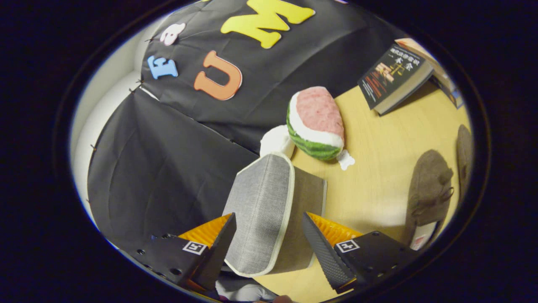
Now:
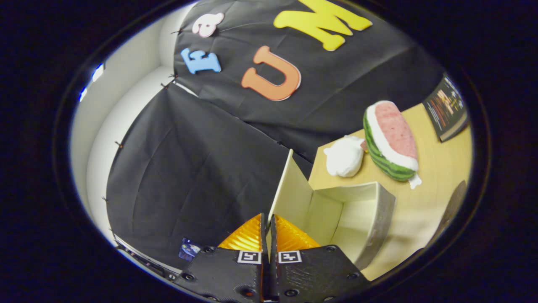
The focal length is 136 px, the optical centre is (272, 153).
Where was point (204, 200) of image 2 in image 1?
[166, 198]
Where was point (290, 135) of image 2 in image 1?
[240, 132]
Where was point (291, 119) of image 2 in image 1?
[237, 117]
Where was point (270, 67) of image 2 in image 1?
[217, 69]
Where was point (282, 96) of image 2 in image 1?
[227, 95]
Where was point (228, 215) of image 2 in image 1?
[188, 212]
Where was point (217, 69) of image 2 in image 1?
[175, 74]
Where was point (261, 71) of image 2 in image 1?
[209, 73]
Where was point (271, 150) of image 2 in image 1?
[224, 147]
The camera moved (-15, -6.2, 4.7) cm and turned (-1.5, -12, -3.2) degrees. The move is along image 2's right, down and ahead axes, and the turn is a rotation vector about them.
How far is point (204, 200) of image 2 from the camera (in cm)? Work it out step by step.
In image 1: (166, 198)
Lens distortion: too large to triangulate
Depth by eye: about 81.4 cm
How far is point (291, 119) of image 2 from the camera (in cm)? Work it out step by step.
In image 1: (237, 117)
Lens distortion: too large to triangulate
Depth by eye: about 82.0 cm
